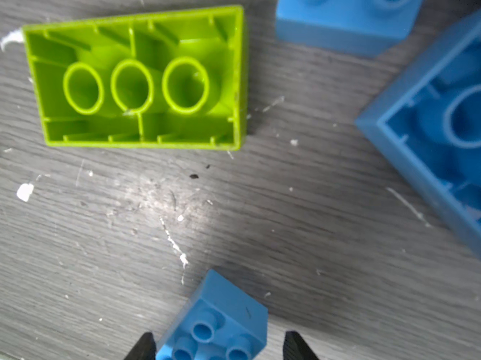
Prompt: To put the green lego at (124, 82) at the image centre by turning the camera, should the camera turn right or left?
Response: left

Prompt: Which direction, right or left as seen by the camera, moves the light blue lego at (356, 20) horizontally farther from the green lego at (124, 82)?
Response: right

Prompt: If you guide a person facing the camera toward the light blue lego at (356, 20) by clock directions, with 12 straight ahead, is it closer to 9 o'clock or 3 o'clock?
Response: 9 o'clock

